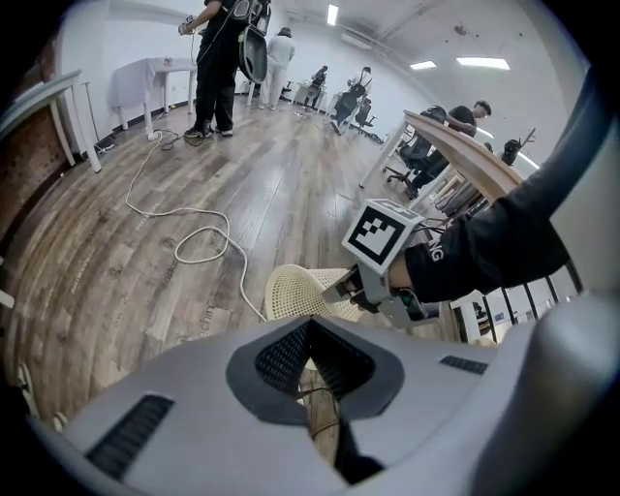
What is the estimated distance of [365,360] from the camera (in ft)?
0.18

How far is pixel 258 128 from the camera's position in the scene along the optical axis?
1.21 metres

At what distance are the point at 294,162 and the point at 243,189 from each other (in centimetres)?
54.1

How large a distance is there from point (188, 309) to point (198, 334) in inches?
3.29

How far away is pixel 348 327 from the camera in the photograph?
8.3 centimetres

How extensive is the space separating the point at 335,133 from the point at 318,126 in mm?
352

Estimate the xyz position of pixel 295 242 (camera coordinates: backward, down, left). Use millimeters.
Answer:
(-643, -17, 53)

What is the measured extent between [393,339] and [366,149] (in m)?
3.14

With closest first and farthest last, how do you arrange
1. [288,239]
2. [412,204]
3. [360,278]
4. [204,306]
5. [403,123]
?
[360,278]
[204,306]
[288,239]
[403,123]
[412,204]

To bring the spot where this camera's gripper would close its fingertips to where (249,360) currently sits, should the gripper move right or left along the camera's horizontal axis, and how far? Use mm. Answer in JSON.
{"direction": "left", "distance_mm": 33}

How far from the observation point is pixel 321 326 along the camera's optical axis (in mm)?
90

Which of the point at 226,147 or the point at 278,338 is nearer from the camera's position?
the point at 278,338

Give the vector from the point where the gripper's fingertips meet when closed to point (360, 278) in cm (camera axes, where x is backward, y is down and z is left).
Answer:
(-7.5, -1.1, -6.2)

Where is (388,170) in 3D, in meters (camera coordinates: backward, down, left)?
(-2.123, -1.298, -1.371)

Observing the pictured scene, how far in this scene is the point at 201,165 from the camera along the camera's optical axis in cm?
68.0

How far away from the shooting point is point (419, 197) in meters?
1.37

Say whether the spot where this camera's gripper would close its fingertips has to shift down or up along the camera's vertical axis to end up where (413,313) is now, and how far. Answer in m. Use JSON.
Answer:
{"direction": "down", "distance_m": 0.028}

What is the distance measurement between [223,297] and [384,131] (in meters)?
5.18

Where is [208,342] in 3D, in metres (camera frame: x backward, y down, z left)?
(-0.060, 0.051, 0.053)

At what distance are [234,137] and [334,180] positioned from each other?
917 millimetres

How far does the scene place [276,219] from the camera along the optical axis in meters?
0.67

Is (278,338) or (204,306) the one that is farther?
(204,306)

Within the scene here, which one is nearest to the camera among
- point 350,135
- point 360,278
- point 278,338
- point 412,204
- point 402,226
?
point 278,338

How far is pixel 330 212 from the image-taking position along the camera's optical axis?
2.795 ft

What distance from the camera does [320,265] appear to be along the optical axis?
623mm

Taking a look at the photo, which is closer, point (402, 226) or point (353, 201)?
point (402, 226)

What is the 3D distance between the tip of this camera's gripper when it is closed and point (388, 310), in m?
0.11
